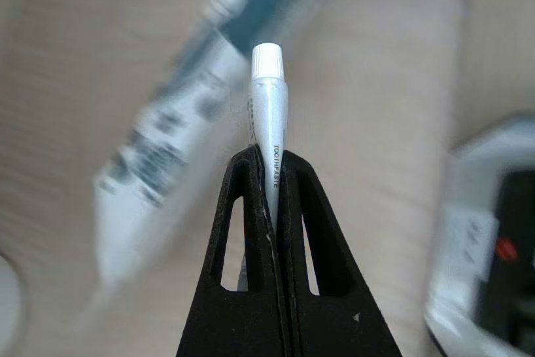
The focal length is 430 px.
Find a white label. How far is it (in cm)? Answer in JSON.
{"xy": [470, 228], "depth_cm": 71.1}
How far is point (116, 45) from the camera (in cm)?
33.4
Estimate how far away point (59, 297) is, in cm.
31.1
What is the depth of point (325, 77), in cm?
28.1
